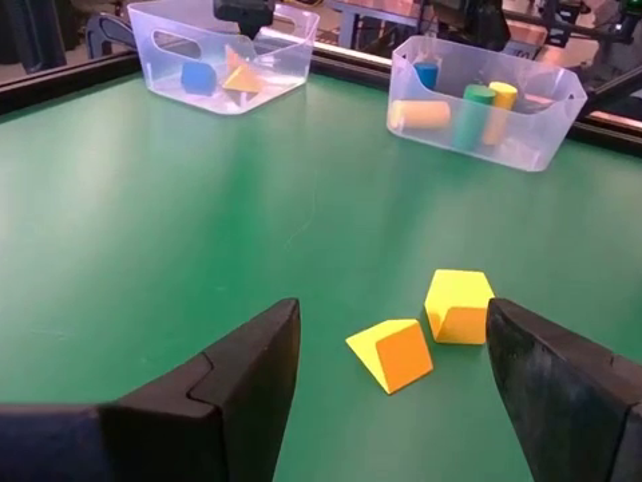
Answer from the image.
Compared with the jaws, is the yellow cylinder @ [413, 114] on the left or the right?
Answer:
right
Would the hand remain short of the yellow cylinder @ [413, 114] following a 0.6 metres forward move along its axis? Reply YES or NO.
Answer:
NO
Gripper aimed at the yellow wedge-shaped block @ [389, 347], within 0.033 metres? Reply YES or NO.
Answer:
NO
0.06 metres forward along the gripper axis — would that still leave it short of the yellow wedge-shaped block @ [389, 347]? Reply YES or NO.
Answer:
YES
From the wrist camera's point of view, how high or low is the yellow cylinder @ [413, 114] relative to the gripper's aim in m?
Answer:
0.029 up
